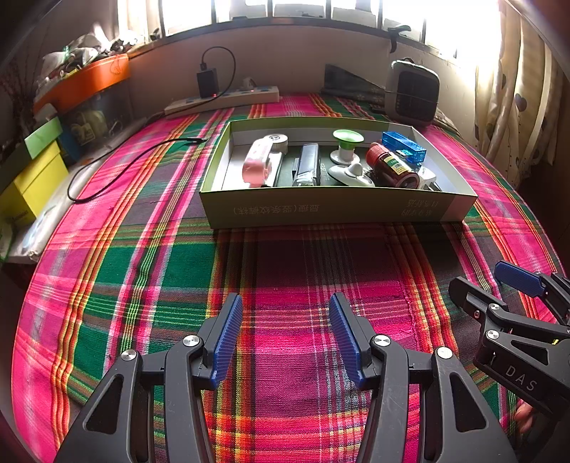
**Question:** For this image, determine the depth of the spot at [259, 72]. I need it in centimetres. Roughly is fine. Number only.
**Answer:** 42

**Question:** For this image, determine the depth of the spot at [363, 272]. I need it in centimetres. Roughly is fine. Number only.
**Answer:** 14

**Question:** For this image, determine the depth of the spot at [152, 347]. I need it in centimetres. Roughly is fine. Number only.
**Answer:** 11

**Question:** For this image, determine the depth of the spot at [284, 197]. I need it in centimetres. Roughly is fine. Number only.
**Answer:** 14

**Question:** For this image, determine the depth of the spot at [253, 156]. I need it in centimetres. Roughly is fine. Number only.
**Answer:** 17

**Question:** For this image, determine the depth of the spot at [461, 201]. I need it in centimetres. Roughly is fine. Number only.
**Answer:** 15

